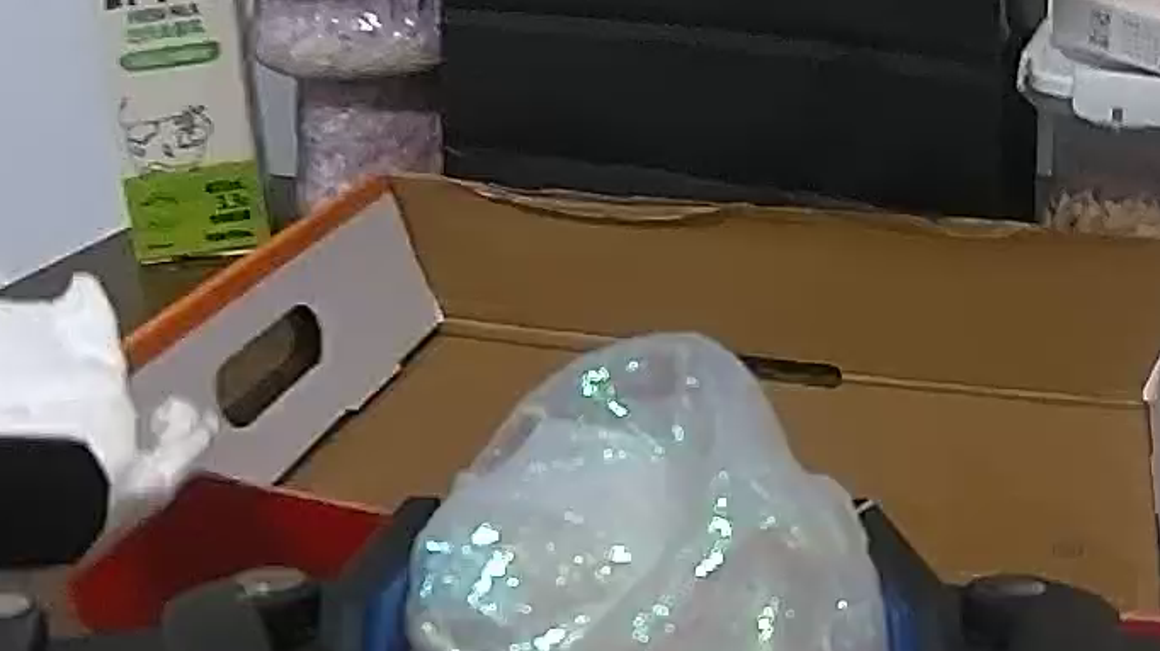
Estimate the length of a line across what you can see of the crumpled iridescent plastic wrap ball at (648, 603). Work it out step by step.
Physical span ≈ 4.2 cm
Edge pixels: (407, 608), (885, 599)
Span in the image = √((885 − 407)² + (608 − 599)²) = 478 px
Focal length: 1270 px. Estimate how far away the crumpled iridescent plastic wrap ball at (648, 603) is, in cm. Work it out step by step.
Depth = focal length × physical span ÷ span in the image = 1270 × 4.2 ÷ 478 = 11.2 cm
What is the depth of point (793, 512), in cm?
11.1
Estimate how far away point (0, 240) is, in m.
0.963
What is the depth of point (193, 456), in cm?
20.1
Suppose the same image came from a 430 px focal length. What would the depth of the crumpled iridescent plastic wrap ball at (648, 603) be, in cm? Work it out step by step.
Depth = focal length × physical span ÷ span in the image = 430 × 4.2 ÷ 478 = 3.8 cm
